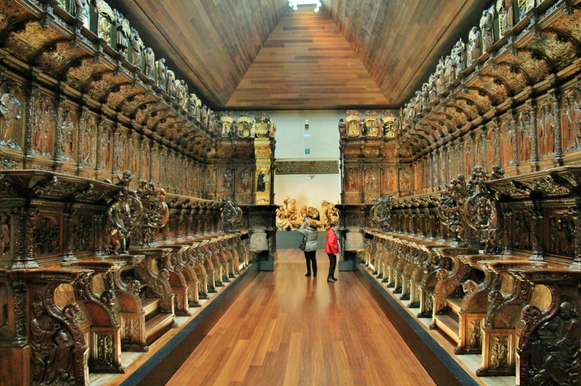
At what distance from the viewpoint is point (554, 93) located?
18.8 ft

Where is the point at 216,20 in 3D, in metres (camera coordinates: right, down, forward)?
(-1.83, -4.26, 10.19)

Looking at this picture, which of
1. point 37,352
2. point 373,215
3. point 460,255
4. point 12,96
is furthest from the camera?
point 373,215

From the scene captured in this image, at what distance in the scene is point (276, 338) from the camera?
445 centimetres

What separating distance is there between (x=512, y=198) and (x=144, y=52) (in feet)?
24.9

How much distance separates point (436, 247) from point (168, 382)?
2724 mm

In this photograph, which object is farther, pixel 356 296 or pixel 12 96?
pixel 356 296

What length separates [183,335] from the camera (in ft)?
12.3

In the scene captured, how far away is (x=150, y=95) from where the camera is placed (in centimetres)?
784

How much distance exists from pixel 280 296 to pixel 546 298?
15.1 feet

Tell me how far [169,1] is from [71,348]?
7.82 meters

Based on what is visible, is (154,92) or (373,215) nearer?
(154,92)

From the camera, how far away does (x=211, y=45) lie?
36.3 ft

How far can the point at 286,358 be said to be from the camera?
3838 millimetres

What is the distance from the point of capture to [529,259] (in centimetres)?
311

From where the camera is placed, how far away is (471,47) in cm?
754

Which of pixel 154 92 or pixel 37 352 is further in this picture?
pixel 154 92

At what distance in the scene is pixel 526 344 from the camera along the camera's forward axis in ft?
7.37

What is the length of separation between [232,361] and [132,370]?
110 cm

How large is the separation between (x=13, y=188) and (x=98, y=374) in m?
1.35

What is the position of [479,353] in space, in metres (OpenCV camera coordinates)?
(1.40, 1.20, 3.07)

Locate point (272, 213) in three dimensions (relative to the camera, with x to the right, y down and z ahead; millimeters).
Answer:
(-481, 557, 11086)

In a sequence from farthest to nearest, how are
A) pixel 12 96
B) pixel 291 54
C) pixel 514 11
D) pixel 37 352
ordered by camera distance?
pixel 291 54
pixel 514 11
pixel 12 96
pixel 37 352
